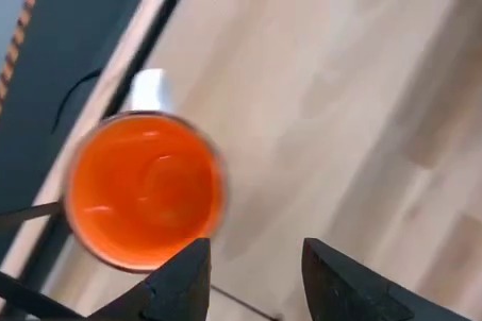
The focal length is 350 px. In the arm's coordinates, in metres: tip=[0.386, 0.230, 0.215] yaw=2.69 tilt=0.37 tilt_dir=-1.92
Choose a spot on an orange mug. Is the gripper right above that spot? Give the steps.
Orange mug: pixel (129, 191)
Where the gripper would land: (252, 220)
Gap right in the picture ≈ -0.074 m
Gap up in the picture ≈ 0.022 m
Picture right, in the arm's axes = (cos(yaw), sin(yaw)) = (cos(2.69), sin(2.69)) = (-0.900, 0.436)
Picture up, in the arm's axes = (-sin(yaw), cos(yaw)) = (-0.436, -0.900)
Move = gap right · picture right + gap up · picture up = -0.074 · (-0.900, 0.436) + 0.022 · (-0.436, -0.900) = (0.057, -0.052) m
New position = tip + move = (0.386, 0.230) + (0.057, -0.052) = (0.443, 0.178) m
Length of the move = √(0.057² + (-0.052)²) = 0.077 m
Lined up (within 0.02 m)? 0.077 ≥ 0.02, so no
